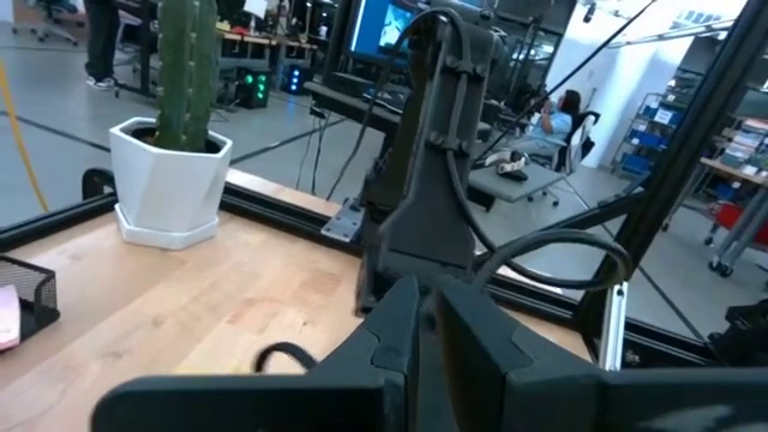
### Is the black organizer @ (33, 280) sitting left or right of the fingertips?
Looks like left.

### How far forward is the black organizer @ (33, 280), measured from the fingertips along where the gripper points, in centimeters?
Still 21.6 centimeters.

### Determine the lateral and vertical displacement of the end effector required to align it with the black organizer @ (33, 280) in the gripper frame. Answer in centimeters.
It's 33.7 centimeters to the left and 11.8 centimeters down.

